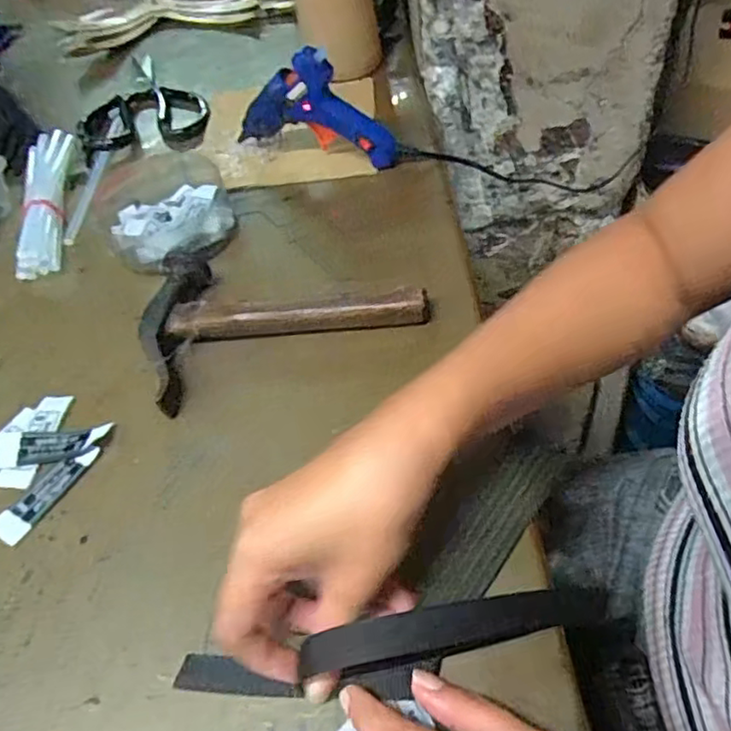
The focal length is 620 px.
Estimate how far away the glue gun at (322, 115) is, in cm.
50.1
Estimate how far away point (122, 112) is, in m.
0.611
